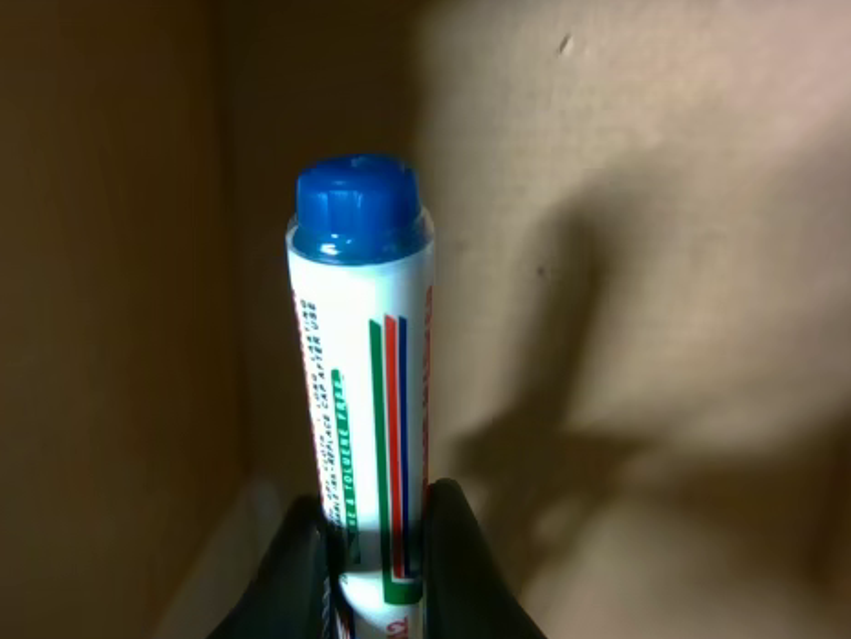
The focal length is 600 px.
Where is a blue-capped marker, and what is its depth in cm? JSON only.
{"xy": [361, 227], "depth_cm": 5.7}
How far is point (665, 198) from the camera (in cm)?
10.9
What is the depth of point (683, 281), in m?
0.113
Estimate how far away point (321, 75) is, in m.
0.113
